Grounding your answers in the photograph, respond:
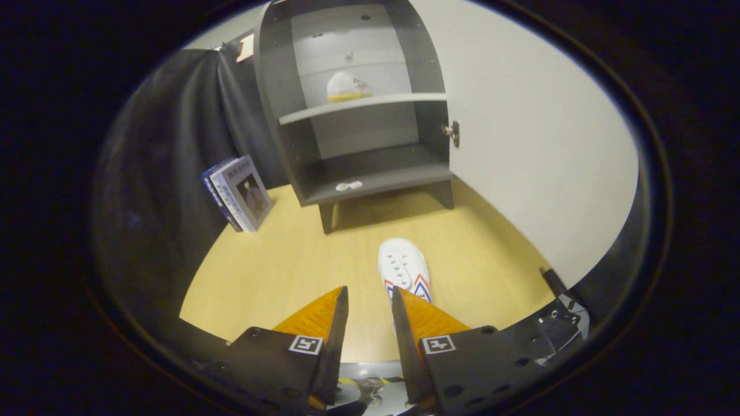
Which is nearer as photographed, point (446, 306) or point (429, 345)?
point (429, 345)

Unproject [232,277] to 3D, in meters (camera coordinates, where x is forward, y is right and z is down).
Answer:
(0.396, -0.402, 0.199)

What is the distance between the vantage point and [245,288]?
1.192 feet

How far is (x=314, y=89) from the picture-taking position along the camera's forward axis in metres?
0.434

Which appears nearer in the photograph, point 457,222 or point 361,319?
point 361,319

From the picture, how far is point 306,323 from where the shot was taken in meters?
0.086

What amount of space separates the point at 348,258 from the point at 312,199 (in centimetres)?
16.7

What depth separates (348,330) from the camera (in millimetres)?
274

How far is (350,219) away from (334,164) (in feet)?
0.646

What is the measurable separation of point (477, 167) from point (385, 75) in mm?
444

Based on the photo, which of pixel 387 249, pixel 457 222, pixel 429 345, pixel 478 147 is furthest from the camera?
pixel 457 222

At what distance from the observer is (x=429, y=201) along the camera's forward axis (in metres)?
0.520

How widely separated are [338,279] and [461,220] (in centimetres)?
33.1

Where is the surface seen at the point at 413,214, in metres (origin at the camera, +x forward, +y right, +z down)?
(0.488, 0.102, -0.003)

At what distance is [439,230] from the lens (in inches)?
16.83

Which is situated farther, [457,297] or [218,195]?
[218,195]

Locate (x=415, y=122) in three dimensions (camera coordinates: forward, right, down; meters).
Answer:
(0.551, 0.138, -0.357)

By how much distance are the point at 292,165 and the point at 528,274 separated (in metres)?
0.547

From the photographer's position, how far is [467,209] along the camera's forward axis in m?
0.468

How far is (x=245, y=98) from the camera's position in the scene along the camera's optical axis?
50.7 cm

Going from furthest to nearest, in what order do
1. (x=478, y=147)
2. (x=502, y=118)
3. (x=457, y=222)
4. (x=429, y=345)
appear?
(x=457, y=222)
(x=478, y=147)
(x=502, y=118)
(x=429, y=345)

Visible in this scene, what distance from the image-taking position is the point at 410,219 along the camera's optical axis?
0.476 meters

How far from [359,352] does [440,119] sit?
577 millimetres
